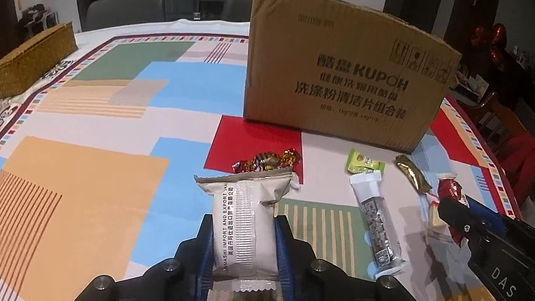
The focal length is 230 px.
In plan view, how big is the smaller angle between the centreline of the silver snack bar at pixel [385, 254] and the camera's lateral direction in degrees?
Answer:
83 deg
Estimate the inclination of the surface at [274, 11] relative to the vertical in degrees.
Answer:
3 deg
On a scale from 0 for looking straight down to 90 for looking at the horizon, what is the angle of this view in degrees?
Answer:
46 deg
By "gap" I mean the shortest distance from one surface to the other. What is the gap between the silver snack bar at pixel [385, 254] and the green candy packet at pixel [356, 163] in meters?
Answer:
0.038 m
